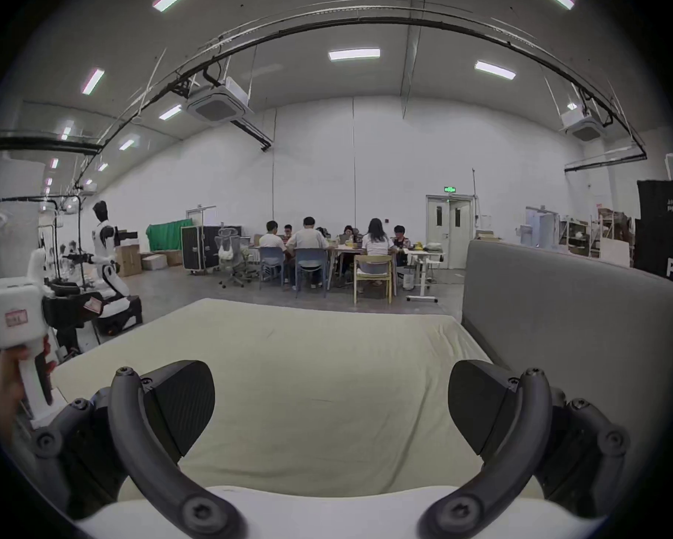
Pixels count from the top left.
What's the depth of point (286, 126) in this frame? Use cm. 569.8 cm
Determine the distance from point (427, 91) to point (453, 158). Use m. 2.304 m
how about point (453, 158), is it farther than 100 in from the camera yes
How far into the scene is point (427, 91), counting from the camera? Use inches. 178.3 in
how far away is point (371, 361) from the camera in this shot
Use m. 0.839 m
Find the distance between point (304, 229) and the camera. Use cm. 325.1 cm
